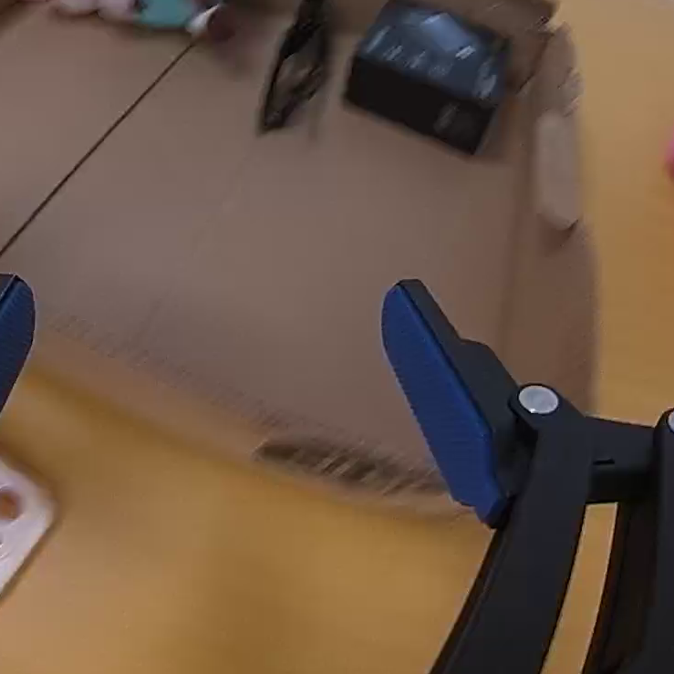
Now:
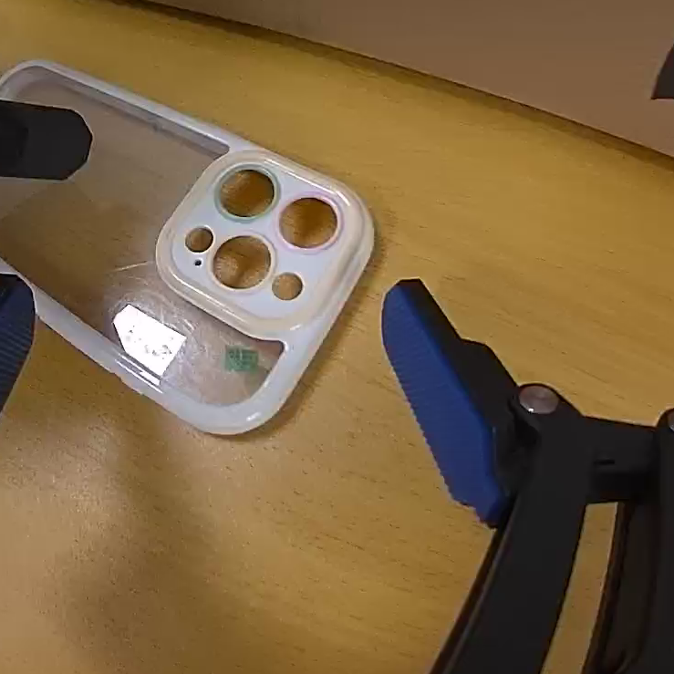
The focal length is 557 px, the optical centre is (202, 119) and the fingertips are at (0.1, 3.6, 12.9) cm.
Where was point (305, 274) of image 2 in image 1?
[1, 537]
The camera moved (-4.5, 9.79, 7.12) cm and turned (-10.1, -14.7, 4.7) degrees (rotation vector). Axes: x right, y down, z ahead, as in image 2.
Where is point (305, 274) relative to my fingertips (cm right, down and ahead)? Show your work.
Match in image 1: (1, 537)
Lens distortion: too large to triangulate
Estimated depth ≈ 13.1 cm
Right of the camera ≈ 2.5 cm
Down from the camera ≈ 3.8 cm
Offset = (right, down, depth) - fingertips = (2.5, 3.8, 13.1) - (0.1, 3.6, 12.9) = (2.4, 0.2, 0.2) cm
Would the fingertips close on that exact spot? maybe
